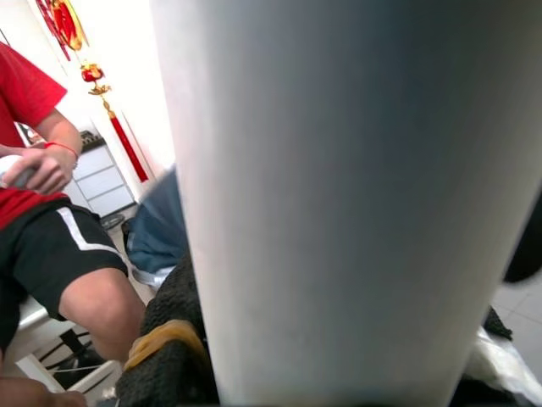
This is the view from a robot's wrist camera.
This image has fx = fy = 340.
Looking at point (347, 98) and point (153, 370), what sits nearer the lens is point (347, 98).
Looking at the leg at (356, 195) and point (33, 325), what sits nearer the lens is the leg at (356, 195).
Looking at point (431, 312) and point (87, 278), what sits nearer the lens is point (431, 312).
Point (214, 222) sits 57 millimeters from the camera.
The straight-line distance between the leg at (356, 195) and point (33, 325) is 917 millimeters.
